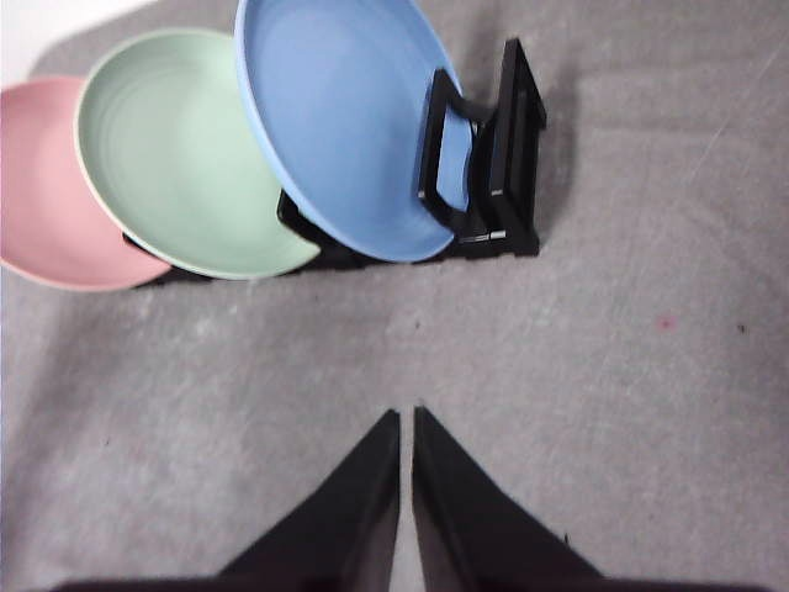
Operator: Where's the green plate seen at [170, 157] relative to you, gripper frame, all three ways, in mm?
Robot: Left 172 mm, up 17 mm, forward 316 mm
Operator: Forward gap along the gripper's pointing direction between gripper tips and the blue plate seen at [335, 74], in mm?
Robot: 266 mm
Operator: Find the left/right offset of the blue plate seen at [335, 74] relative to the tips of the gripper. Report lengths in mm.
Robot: Left 43 mm
